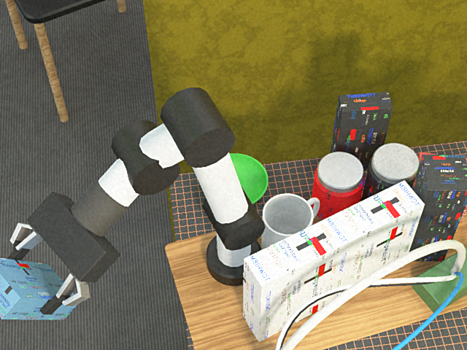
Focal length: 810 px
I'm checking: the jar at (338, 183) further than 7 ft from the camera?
no
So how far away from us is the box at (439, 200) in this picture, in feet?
4.2
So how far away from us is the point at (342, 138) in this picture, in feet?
4.8
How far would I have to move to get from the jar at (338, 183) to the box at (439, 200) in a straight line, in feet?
0.6
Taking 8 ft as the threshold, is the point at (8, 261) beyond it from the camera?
no
